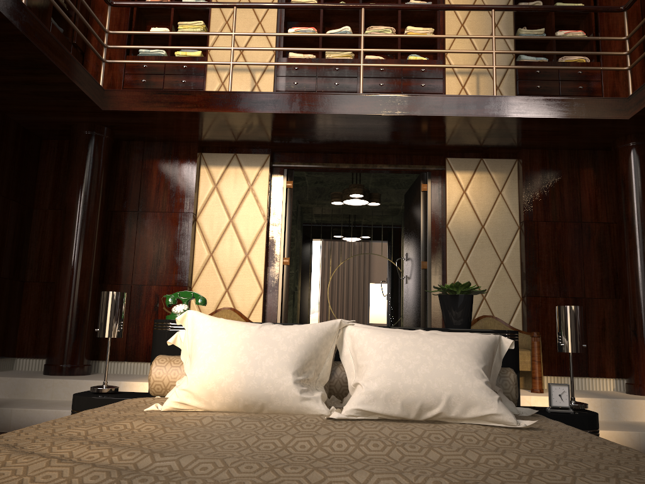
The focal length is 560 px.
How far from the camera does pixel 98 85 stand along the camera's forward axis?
13.2 ft

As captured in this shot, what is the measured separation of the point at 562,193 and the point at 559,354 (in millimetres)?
1293

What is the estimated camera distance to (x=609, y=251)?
4454 mm

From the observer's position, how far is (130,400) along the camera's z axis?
1831 mm

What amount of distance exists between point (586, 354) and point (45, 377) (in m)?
3.99

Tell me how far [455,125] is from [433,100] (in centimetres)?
28

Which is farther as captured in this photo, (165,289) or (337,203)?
(337,203)

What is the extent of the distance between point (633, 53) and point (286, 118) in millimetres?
3166

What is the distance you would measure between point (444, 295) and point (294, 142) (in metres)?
2.59

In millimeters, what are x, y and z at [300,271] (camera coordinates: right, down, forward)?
(-262, 343, 6533)

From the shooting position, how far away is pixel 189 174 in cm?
468

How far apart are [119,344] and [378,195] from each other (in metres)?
2.80

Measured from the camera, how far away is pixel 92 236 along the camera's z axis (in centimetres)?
428

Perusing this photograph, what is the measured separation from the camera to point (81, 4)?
4956mm

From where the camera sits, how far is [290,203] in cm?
488

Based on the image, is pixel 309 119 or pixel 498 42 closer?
pixel 309 119

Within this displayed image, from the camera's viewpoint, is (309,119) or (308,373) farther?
(309,119)

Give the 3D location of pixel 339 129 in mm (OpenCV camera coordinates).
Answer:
(129, -871, 4329)

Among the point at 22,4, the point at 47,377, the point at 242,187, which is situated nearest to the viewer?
the point at 22,4

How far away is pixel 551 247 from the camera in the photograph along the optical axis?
447 centimetres

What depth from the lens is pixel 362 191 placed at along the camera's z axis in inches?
210

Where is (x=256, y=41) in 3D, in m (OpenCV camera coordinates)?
(-0.59, -1.78, 4.96)

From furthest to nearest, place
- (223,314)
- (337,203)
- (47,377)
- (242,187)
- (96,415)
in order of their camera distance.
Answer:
1. (337,203)
2. (242,187)
3. (223,314)
4. (47,377)
5. (96,415)
